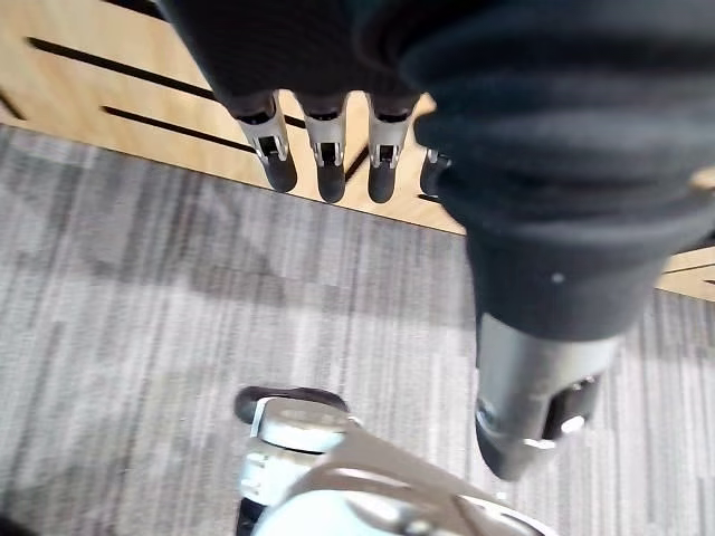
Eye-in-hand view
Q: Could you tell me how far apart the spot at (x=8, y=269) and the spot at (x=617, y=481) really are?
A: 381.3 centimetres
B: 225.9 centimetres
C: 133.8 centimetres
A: C
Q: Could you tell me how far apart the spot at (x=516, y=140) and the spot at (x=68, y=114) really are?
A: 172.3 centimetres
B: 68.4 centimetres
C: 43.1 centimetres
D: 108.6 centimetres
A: B
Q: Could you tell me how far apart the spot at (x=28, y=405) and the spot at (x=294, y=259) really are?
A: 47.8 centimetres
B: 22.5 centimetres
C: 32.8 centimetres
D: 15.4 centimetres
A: A
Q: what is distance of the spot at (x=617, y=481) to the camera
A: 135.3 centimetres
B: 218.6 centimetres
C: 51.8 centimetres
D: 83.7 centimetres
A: D
